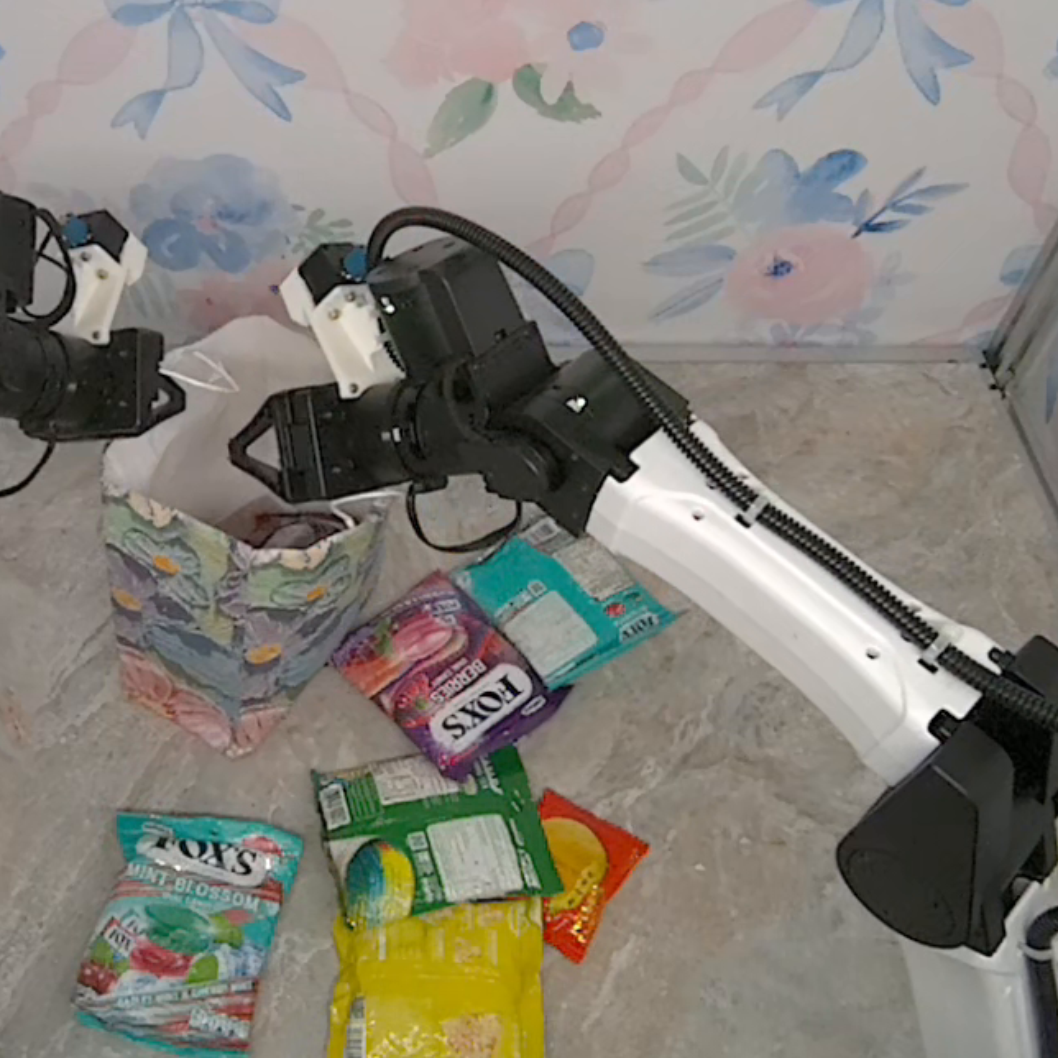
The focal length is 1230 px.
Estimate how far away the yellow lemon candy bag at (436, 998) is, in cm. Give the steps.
Endpoints: (326, 998), (546, 998)
Physical size ≈ 14.9 cm
Apparent size = 546 − 326 = 220 px
Depth = focal length × physical size / apparent size = 1230 × 14.9 / 220 = 83.3 cm
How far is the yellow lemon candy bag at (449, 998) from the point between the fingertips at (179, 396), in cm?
45.2
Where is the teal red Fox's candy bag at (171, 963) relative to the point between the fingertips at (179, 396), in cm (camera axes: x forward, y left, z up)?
-5.2, -0.2, -38.6
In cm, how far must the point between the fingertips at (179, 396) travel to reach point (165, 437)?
3.4
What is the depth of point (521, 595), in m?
1.023
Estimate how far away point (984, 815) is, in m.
0.484
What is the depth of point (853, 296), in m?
1.222
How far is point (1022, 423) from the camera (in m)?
1.235
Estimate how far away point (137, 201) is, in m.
1.133
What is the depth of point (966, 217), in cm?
114.5
